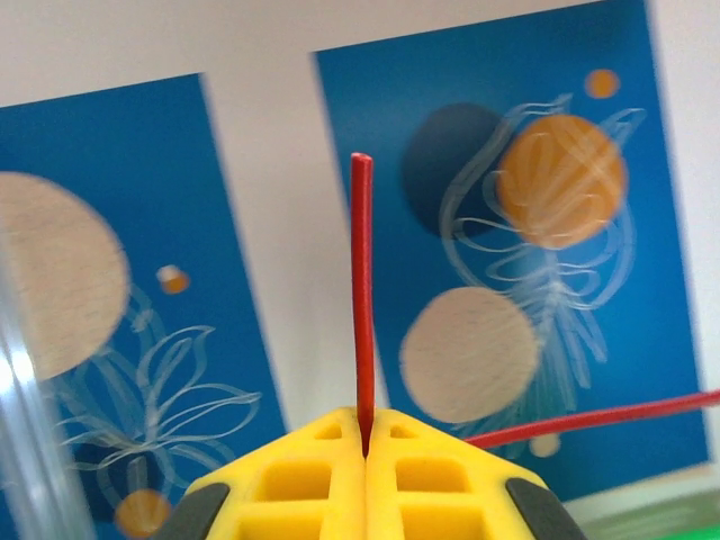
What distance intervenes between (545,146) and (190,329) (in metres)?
0.473

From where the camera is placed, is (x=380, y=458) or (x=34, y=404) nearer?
(x=380, y=458)

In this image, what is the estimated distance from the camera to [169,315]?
50.5 cm

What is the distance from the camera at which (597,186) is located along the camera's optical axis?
21.39 inches

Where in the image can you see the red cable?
[361,293]

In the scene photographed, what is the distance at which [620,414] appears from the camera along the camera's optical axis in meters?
0.574

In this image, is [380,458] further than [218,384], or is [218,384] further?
[218,384]

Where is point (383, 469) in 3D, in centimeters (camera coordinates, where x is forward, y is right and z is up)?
(6.9, 0.3, -3.1)

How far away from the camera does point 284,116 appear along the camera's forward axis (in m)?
0.499

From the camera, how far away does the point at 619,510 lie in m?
0.588

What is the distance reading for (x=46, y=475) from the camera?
48.5 centimetres

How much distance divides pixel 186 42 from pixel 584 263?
0.535 meters

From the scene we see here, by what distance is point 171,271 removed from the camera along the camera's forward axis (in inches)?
19.73

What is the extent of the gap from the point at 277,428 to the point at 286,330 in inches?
4.73

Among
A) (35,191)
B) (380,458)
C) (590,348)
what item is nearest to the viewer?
(380,458)

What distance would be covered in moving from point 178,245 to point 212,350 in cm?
12.6

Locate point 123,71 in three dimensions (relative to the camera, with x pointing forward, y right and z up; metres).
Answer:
(0.477, -0.259, 0.216)

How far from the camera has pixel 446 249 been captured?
20.93 inches
